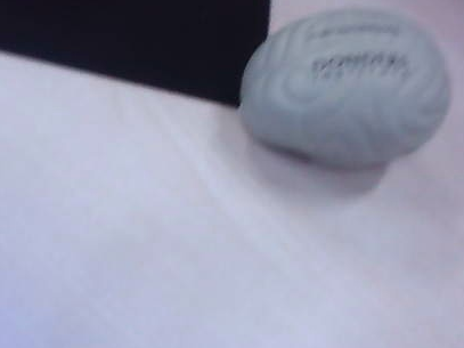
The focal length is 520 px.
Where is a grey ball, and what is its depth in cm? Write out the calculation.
Position in the image: (346, 88)
Edge pixels: (242, 88), (448, 88)
Size in the image = 448 - 242 = 206 px
Real size ≈ 7.1 cm
Depth = focal length × real size / size in the image = 520 × 7.1 / 206 = 17.9 cm
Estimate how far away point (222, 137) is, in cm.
21.0
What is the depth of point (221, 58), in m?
0.232
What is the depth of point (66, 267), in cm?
16.9
